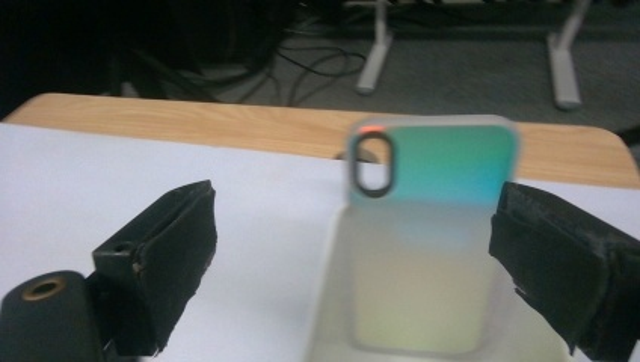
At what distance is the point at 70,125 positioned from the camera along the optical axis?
1.488ft

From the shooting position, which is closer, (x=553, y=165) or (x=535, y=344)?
(x=535, y=344)

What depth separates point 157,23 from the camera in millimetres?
1308

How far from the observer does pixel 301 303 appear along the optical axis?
23.6 centimetres

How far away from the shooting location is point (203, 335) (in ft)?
0.76

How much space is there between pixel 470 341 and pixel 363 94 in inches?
51.81

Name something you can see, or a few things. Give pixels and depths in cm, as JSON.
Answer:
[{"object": "iridescent teal phone case", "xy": [430, 234], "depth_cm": 16.7}]

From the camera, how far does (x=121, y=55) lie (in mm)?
1329

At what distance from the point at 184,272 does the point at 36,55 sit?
1442mm

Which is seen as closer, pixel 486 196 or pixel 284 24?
pixel 486 196

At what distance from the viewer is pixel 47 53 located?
1.13m

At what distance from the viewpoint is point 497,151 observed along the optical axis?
13.8 centimetres

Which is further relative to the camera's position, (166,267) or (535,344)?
(535,344)

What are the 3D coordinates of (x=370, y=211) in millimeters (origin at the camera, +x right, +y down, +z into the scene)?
(26, 16, 164)

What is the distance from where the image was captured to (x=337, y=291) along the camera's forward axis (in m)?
0.24

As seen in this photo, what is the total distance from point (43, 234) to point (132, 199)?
0.283 ft

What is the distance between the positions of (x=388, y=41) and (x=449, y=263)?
1.64 m

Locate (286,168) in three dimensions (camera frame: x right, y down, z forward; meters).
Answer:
(-0.033, -0.012, 0.325)
